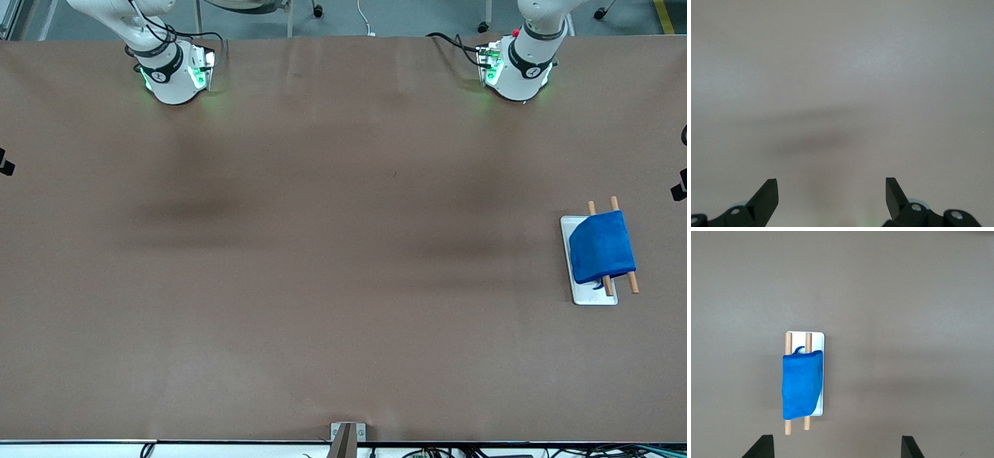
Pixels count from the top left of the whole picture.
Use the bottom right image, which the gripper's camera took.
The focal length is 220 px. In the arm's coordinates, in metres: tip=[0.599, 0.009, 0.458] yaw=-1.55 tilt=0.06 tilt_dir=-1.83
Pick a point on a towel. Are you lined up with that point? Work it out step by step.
Towel: at (802, 385)
Where the gripper would land: (838, 372)
Error right in the picture ≈ -0.084 m
Error up in the picture ≈ -0.014 m
Picture right, in the arm's axes = (cos(yaw), sin(yaw)) = (cos(-1.55), sin(-1.55)) = (0.021, -1.000)
Picture up, in the arm's axes = (-sin(yaw), cos(yaw)) = (1.000, 0.021)
Move = error right × picture right + error up × picture up = -0.084 × (0.021, -1.000) + (-0.014) × (1.000, 0.021) = (-0.016, 0.084) m
Goal = tip + move = (0.599, 0.009) + (-0.016, 0.084) = (0.583, 0.093) m
Distance to move = √((-0.016)² + 0.084²) = 0.086 m
Lined up (within 0.02 m)? 0.086 ≥ 0.02, so no
